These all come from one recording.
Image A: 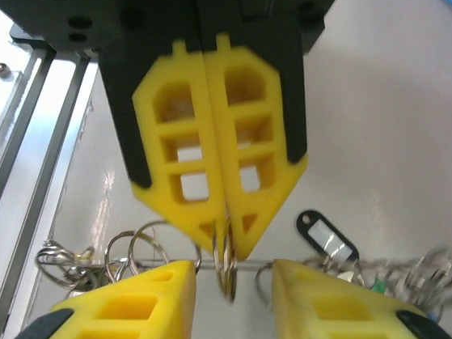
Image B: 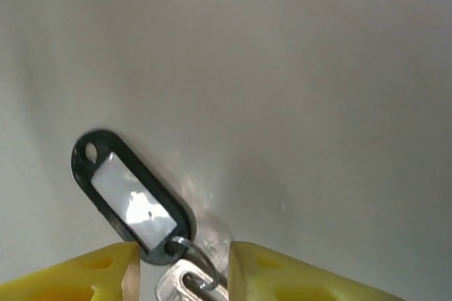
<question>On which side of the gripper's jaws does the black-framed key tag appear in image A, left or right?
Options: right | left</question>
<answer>right</answer>
